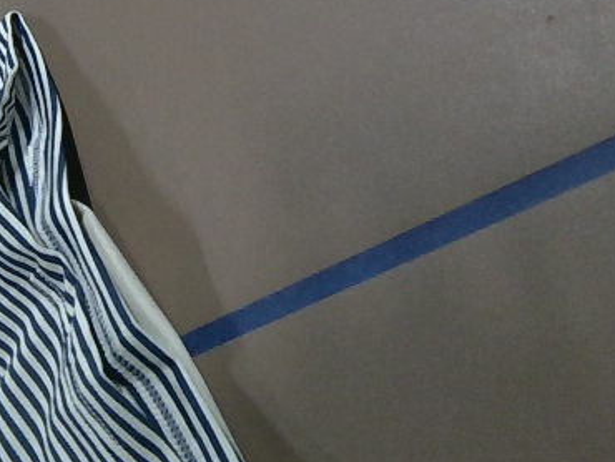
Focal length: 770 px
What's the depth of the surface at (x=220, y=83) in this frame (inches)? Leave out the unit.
12.5
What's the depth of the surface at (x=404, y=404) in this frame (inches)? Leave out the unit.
9.9
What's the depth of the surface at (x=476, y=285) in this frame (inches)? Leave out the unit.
9.9
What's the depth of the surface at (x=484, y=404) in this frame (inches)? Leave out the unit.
9.5
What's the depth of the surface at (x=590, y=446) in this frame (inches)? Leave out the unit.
8.9
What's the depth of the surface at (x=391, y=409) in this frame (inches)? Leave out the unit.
9.9
